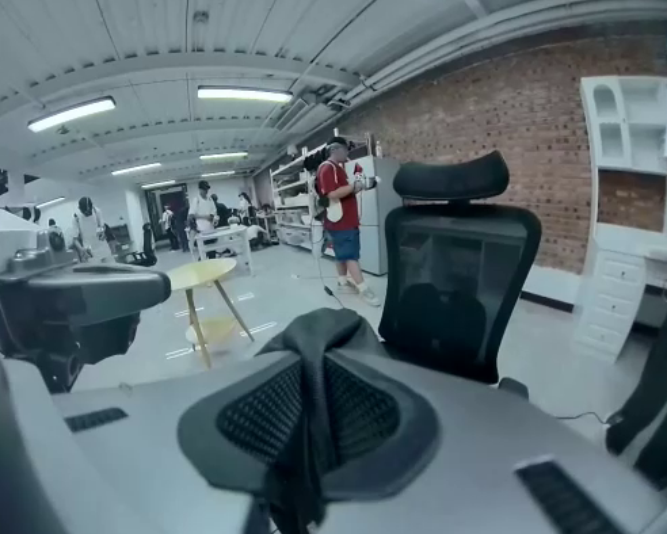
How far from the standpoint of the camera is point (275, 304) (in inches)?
85.91

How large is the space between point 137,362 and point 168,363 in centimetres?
36.0

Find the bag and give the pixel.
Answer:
(315, 328)

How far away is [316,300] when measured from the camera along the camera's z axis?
2.218 meters

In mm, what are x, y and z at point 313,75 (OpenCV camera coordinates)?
(-194, -2406, 1933)

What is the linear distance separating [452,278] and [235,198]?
539.5 cm

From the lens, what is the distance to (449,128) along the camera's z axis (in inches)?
71.48

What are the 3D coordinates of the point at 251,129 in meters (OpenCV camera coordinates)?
(-1.611, -2.756, 3.356)

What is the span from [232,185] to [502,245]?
5593 mm

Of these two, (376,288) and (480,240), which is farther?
(376,288)

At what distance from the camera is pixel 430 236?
27.03 inches

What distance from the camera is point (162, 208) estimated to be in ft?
14.550

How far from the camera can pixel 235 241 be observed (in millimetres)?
2983

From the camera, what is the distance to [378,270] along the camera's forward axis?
2.582 meters

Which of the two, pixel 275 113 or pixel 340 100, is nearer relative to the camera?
pixel 340 100

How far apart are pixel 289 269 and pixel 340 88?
290.4 centimetres

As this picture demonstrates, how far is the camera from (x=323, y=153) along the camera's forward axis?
2.673 m

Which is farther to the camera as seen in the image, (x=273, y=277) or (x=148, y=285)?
(x=273, y=277)
